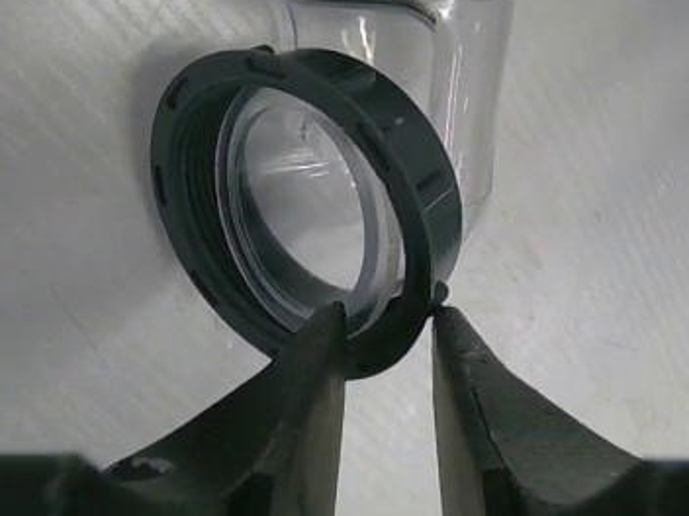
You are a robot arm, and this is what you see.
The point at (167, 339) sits 18.7 centimeters from the camera.
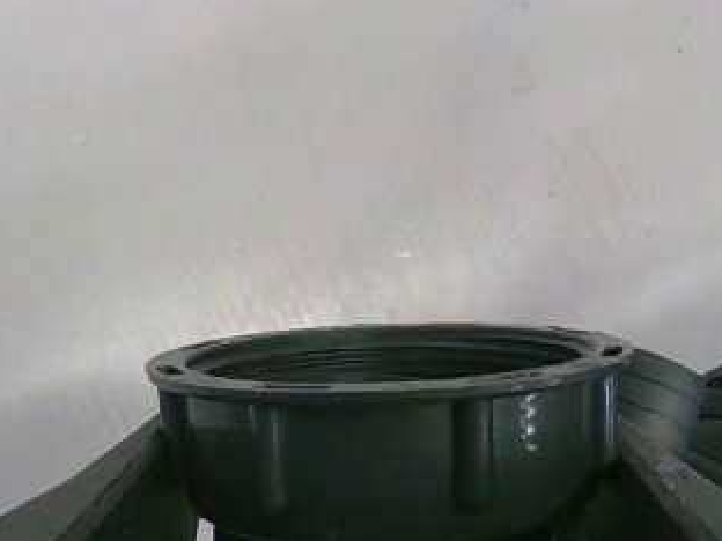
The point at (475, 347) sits 15.4 centimeters from the camera.
